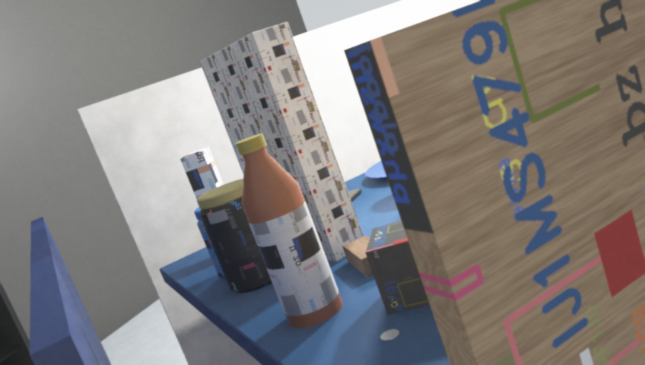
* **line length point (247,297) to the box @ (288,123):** 23.6 centimeters
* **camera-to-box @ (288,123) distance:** 75.9 centimeters
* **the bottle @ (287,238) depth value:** 60.7 centimeters
